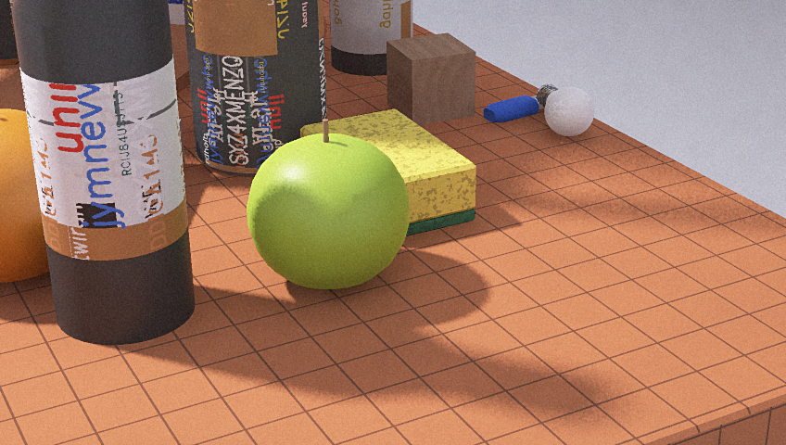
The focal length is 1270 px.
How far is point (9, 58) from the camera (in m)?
0.825
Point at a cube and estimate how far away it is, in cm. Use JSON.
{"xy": [431, 78], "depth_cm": 74.4}
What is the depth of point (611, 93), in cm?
311.0
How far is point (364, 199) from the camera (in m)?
0.537
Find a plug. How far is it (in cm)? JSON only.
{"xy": [512, 108], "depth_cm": 75.3}
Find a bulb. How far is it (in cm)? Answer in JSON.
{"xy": [566, 108], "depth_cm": 71.8}
